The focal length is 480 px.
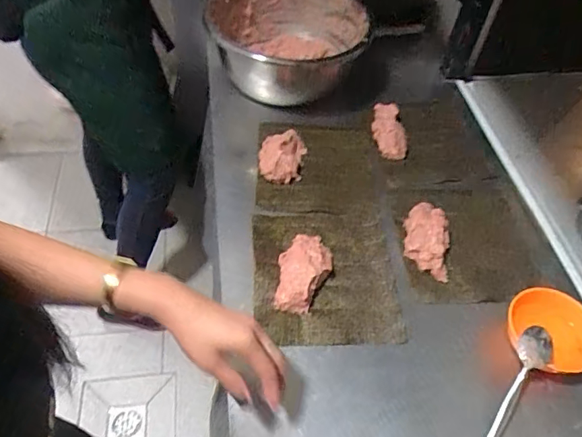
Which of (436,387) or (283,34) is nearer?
(436,387)

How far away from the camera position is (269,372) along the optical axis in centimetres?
46.8

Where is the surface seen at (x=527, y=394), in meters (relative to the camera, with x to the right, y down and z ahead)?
(0.276, 0.206, 0.561)

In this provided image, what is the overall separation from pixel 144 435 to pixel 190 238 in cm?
63.9

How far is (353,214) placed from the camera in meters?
0.722

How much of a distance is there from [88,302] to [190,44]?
3.315 feet

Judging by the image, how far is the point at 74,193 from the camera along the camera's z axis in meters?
1.766

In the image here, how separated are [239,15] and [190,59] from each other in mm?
330

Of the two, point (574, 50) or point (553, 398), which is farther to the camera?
point (574, 50)

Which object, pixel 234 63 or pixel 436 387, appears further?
pixel 234 63

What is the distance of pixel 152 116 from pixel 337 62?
0.781m

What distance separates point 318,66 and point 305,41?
8.83 inches

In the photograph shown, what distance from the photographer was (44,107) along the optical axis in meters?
1.548

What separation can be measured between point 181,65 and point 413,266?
88.3 cm

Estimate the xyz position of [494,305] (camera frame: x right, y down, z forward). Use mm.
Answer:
(270, 116, 636)

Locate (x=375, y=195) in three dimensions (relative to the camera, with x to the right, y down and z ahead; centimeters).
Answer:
(13.3, -3.6, 75.5)

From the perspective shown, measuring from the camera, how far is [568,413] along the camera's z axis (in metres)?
0.556

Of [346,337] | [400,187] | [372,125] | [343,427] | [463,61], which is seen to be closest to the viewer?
[343,427]

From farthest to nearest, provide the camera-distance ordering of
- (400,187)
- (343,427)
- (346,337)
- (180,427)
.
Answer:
(180,427) > (400,187) > (346,337) > (343,427)

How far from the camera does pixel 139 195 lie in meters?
1.584

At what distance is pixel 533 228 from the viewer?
0.731m

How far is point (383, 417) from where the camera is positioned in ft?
1.747

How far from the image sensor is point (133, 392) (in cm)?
135.0
